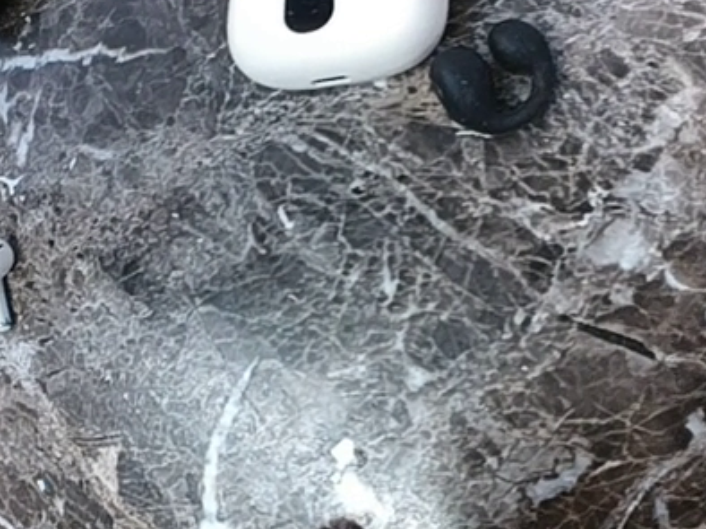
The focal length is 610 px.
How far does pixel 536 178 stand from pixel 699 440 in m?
0.06

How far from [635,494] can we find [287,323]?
0.09 metres

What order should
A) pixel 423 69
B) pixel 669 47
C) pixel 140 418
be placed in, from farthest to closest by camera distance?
1. pixel 140 418
2. pixel 423 69
3. pixel 669 47

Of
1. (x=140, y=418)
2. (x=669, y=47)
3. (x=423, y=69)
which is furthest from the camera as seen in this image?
(x=140, y=418)

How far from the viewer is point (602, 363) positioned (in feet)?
0.38

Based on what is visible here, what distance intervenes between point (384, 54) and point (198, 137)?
0.206 feet

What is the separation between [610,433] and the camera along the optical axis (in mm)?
114

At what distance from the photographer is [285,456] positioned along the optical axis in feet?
0.47

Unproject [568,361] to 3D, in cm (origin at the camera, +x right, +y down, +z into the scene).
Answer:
(4.4, 1.9, 11.9)

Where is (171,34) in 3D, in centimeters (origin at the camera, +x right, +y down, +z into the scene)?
(-5.5, -6.9, 17.1)

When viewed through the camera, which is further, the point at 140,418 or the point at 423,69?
the point at 140,418

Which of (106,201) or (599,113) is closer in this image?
(599,113)

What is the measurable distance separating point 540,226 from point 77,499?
0.16m

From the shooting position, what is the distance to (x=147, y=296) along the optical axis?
6.46 inches

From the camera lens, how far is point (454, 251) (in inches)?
5.14

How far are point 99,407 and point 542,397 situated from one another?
12.5 centimetres

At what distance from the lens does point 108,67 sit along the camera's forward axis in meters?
0.18

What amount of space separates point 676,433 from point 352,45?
103 millimetres

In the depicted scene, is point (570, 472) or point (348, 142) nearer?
point (570, 472)

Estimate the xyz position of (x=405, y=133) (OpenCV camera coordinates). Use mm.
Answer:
(12, -30, 138)

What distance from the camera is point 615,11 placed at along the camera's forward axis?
120 millimetres

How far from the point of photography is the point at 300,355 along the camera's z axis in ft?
0.47

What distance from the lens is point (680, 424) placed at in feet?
0.35
